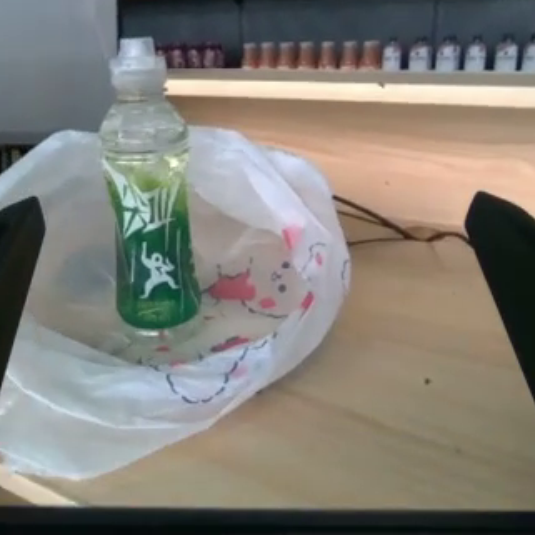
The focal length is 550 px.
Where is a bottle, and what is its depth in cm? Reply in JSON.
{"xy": [142, 129], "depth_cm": 39.1}
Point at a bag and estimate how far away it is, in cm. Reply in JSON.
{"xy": [105, 399], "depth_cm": 37.1}
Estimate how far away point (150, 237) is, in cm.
42.1
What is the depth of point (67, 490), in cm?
32.0
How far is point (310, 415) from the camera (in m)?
0.375
